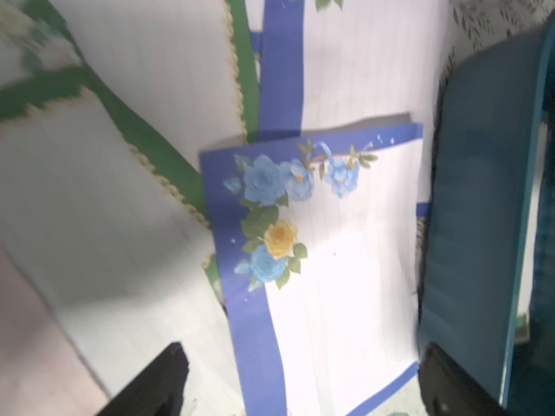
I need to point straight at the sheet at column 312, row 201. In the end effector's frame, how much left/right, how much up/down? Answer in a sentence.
The alignment correction needed for the sheet at column 312, row 201 in the gripper's frame is 0.5 cm to the right and 2.1 cm up.
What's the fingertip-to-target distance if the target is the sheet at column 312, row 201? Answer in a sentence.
The Euclidean distance from the gripper fingertips to the sheet at column 312, row 201 is 6.8 cm.
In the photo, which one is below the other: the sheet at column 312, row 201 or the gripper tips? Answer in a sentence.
The gripper tips appear below the sheet at column 312, row 201 in the photo.
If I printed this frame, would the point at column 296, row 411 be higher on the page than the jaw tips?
No.
